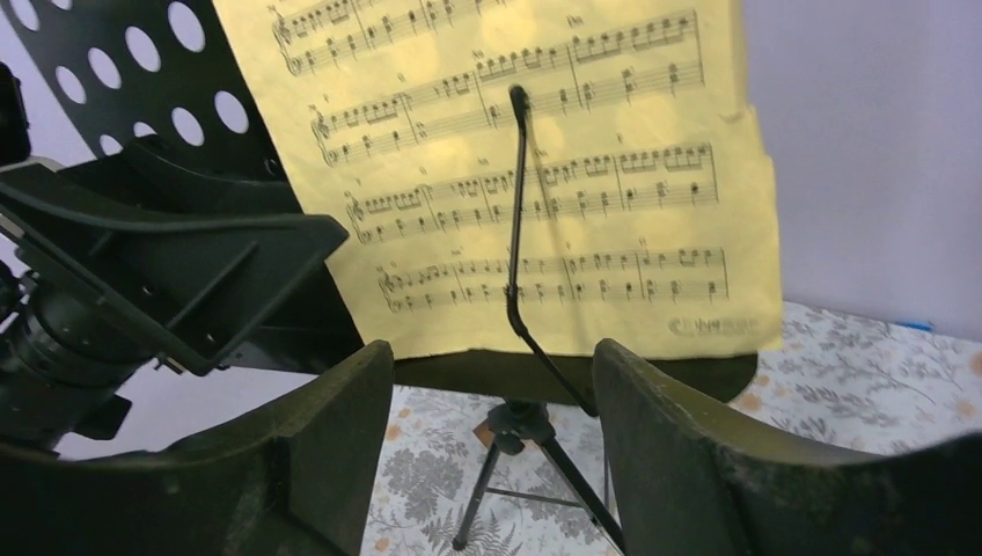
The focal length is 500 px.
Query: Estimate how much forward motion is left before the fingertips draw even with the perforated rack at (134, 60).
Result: Approximately 19.2 cm
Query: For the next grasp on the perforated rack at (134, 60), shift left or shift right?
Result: Left
